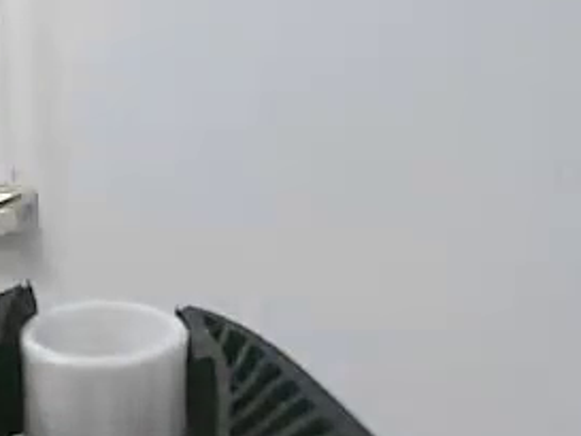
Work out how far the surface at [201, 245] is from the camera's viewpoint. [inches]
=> 23.7 inches.
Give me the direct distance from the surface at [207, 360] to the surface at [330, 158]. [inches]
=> 16.9 inches.
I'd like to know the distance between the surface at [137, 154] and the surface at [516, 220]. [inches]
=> 10.0 inches.
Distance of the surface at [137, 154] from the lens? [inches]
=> 24.6 inches.
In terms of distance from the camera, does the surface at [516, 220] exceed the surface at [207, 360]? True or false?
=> True.
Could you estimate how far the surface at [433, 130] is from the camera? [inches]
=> 19.9 inches.
